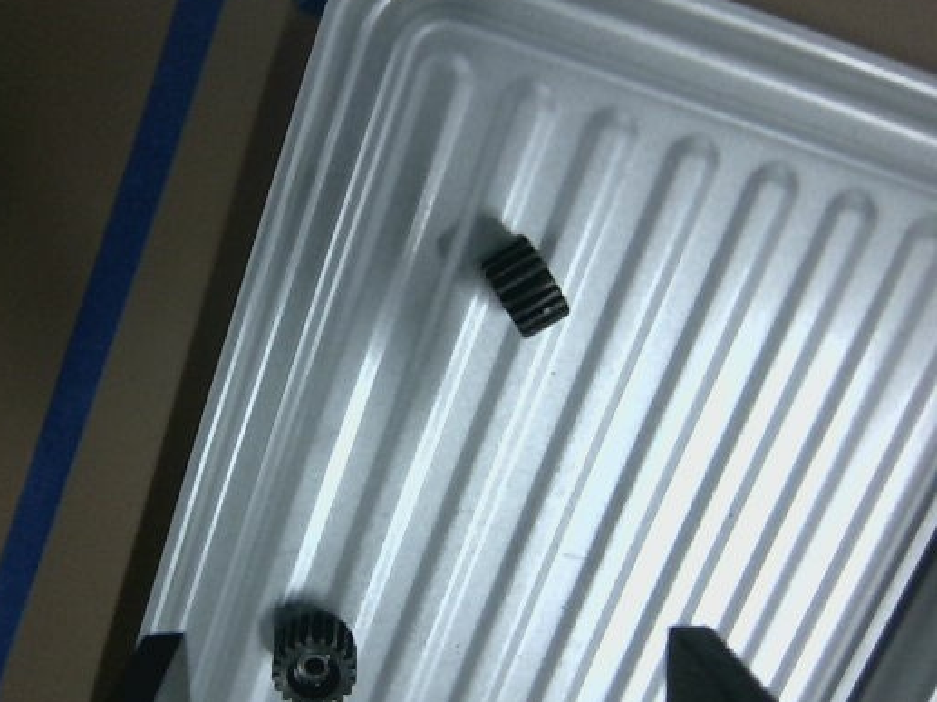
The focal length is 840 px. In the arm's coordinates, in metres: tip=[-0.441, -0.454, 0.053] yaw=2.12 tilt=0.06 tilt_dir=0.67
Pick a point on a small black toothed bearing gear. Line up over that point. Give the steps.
Small black toothed bearing gear: at (314, 653)
Where the gripper would land: (404, 532)
Gap right in the picture ≈ -0.024 m
Gap up in the picture ≈ -0.030 m
Picture right, in the arm's axes = (cos(yaw), sin(yaw)) = (cos(2.12), sin(2.12)) = (-0.522, 0.853)
Picture up, in the arm's axes = (-sin(yaw), cos(yaw)) = (-0.853, -0.522)
Move = gap right · picture right + gap up · picture up = -0.024 · (-0.522, 0.853) + (-0.030) · (-0.853, -0.522) = (0.038, -0.005) m
New position = tip + move = (-0.441, -0.454) + (0.038, -0.005) = (-0.403, -0.459) m
Distance to move = √(0.038² + (-0.005)²) = 0.038 m
Already lined up (within 0.02 m)? 0.038 ≥ 0.02, so no
